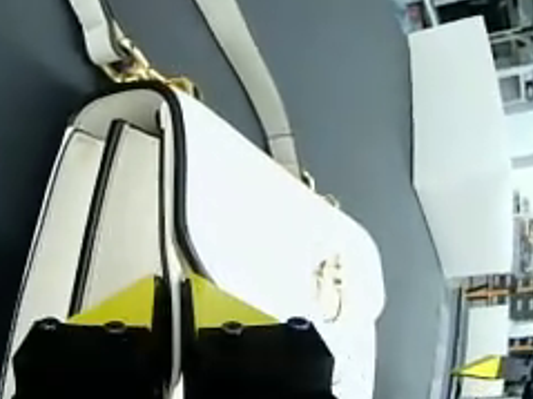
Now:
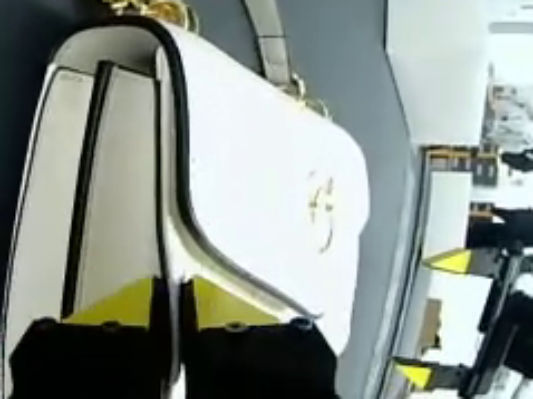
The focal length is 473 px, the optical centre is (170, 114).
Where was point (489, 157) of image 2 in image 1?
[529, 290]
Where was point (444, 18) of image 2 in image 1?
[468, 149]
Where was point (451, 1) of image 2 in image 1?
[474, 131]
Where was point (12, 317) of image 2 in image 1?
hidden
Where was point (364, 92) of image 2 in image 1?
[393, 225]
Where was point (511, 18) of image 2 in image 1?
out of view
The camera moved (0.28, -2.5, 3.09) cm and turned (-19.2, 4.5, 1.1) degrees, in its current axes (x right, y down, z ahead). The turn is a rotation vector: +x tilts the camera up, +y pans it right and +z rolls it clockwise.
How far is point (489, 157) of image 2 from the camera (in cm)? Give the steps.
Match in image 1: (529, 290)
Lens distortion: too large to triangulate
Depth ≈ 453.0 cm
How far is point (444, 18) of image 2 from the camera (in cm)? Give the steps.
Match in image 1: (468, 149)
Lens distortion: too large to triangulate
Depth ≈ 55.7 cm
